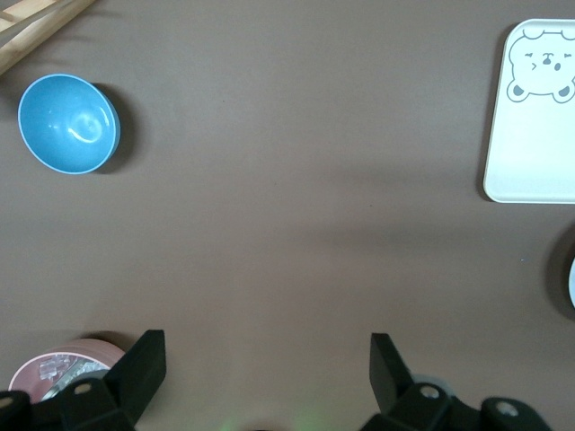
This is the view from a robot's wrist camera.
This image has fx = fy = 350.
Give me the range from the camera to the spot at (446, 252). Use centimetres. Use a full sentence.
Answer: Seen from the camera, the spot at (446, 252) lies at a depth of 58 cm.
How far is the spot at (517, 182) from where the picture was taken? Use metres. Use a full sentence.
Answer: Measured from the camera, the spot at (517, 182) is 0.56 m away.
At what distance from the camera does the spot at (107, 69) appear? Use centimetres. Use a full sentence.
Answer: From where the picture was taken, the spot at (107, 69) is about 51 cm away.
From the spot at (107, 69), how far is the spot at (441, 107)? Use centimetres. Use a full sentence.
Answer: The 3D distance between the spot at (107, 69) and the spot at (441, 107) comes to 51 cm.
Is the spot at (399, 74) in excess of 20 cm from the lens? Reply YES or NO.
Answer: YES
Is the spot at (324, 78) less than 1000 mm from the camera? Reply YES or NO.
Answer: YES
